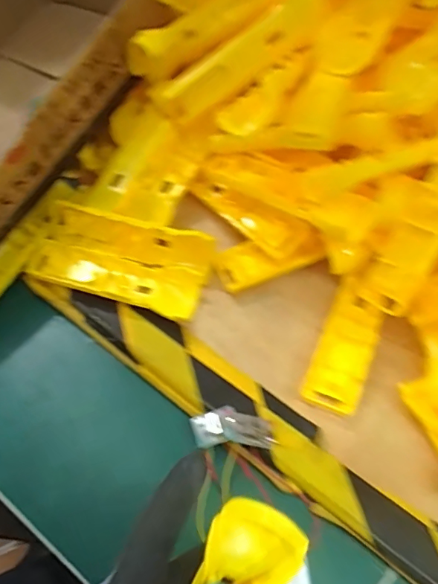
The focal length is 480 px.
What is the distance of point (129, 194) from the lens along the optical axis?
0.488 m

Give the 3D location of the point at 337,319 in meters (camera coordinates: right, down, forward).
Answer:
(0.103, 0.027, 0.435)

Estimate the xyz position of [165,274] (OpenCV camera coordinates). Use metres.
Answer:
(-0.052, -0.014, 0.459)

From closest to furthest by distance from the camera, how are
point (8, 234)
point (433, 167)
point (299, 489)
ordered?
point (299, 489)
point (433, 167)
point (8, 234)

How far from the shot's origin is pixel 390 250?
43.2 centimetres

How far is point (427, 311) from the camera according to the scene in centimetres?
41.2

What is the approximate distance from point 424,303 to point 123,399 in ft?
0.883

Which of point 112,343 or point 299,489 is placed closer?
point 299,489

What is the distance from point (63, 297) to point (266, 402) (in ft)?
0.719

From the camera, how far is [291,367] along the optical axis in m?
0.417

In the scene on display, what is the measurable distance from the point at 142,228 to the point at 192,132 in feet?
0.390

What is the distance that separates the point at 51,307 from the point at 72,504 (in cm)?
19.0

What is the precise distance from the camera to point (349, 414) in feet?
1.307

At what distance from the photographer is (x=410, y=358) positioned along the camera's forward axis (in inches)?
16.80

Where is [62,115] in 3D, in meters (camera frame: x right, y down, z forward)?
(-0.147, -0.160, 0.453)

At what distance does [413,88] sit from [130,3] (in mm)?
257

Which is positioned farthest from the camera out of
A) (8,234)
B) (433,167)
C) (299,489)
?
(8,234)

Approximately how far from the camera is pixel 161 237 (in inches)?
18.23

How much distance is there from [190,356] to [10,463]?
185 millimetres

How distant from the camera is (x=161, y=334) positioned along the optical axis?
43.4 cm

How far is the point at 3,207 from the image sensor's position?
0.434 metres

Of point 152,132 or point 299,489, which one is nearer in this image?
point 299,489

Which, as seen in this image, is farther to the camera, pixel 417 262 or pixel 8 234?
pixel 8 234
